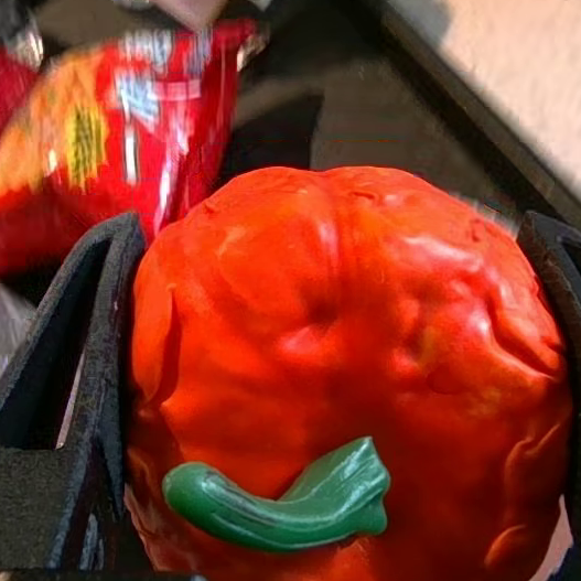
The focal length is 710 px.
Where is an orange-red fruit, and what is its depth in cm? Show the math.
Position in the image: (340, 345)
Edges: (130, 402), (571, 402)
Size in the image = 571 − 130 = 441 px
Actual size ≈ 5.3 cm
Depth = focal length × actual size ÷ size in the image = 710 × 5.3 ÷ 441 = 8.5 cm
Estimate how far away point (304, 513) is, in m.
0.08
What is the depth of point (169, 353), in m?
0.08
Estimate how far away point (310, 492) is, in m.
0.08
